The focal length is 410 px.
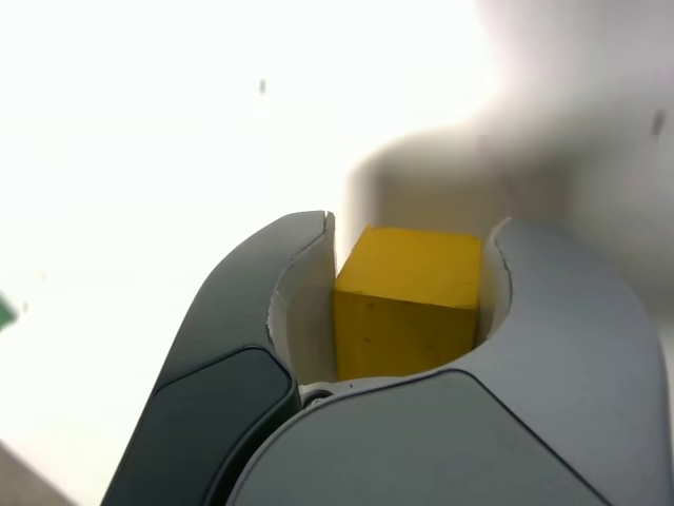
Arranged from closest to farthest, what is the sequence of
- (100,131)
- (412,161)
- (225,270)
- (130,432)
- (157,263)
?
(225,270), (412,161), (100,131), (157,263), (130,432)

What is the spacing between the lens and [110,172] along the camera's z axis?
211mm

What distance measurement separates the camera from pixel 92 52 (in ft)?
0.588

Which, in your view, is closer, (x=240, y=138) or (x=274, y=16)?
(x=274, y=16)

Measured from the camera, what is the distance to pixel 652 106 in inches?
5.20

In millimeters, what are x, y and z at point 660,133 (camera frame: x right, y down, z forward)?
(108, -40, 135)

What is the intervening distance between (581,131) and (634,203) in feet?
0.113

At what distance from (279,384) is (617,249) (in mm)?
150

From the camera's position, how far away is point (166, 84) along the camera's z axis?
6.97 inches

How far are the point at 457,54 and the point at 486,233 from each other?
0.070 meters

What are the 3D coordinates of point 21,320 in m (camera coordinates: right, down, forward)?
(-0.238, 0.051, 0.311)

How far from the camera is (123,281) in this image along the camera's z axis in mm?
253

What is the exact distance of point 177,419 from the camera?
0.065 m

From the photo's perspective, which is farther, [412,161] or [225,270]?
[412,161]

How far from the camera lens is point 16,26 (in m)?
0.183

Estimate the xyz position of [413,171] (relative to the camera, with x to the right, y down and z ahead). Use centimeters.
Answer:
(3.2, -3.3, 16.5)

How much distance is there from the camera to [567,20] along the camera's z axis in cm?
12.7

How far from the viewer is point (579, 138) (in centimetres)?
14.3

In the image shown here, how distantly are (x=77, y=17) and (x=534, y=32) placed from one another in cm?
18.1

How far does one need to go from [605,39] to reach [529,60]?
21 mm

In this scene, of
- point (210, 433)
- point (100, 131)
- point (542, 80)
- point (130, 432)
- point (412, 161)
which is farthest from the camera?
point (130, 432)

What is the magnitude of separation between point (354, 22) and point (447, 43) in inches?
1.31

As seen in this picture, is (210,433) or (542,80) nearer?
(210,433)
